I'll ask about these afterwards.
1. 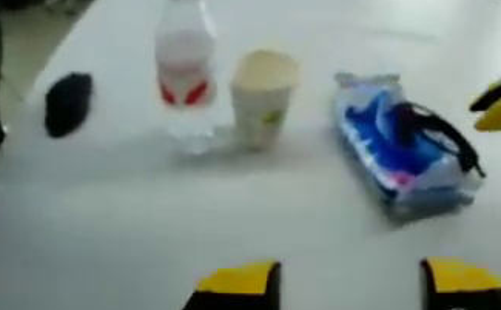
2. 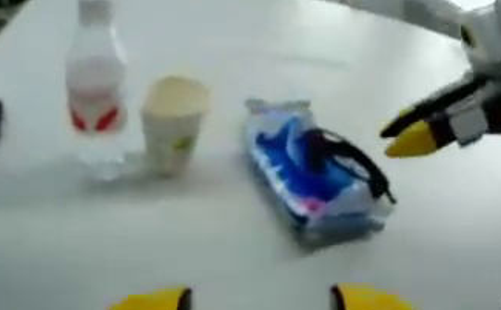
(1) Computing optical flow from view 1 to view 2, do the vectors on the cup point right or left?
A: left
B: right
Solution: A: left
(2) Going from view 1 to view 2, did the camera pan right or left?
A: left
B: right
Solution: B: right
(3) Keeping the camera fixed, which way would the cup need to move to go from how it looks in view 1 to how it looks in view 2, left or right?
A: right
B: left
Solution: B: left
